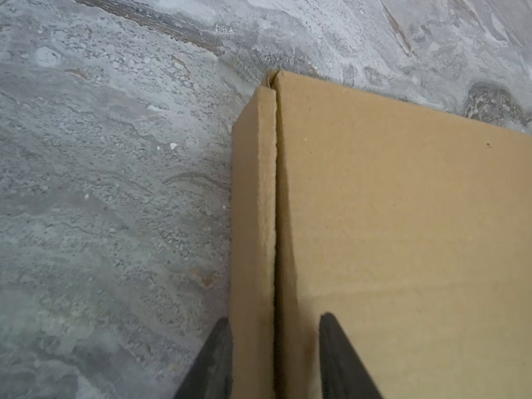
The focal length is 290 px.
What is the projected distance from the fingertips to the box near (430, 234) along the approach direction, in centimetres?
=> 5.3 centimetres
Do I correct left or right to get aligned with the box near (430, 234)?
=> right
